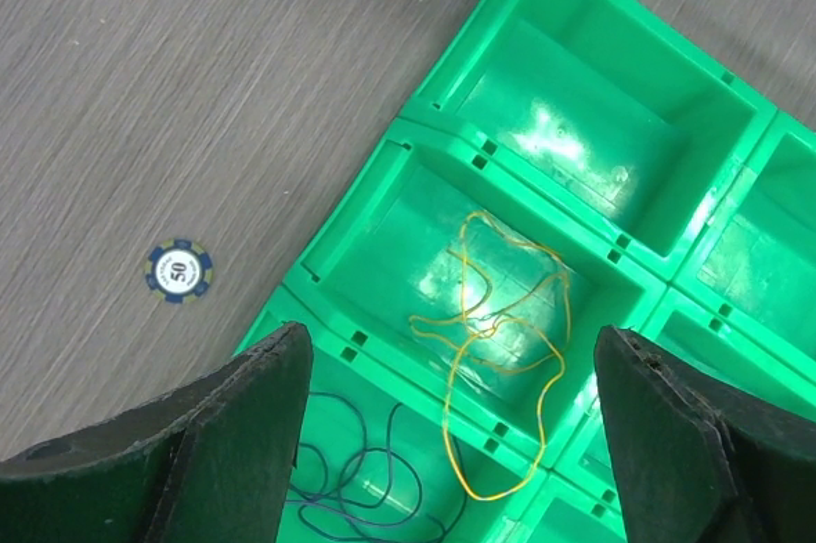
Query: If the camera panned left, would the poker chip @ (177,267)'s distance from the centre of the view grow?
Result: no
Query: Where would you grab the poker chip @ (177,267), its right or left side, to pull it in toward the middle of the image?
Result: right
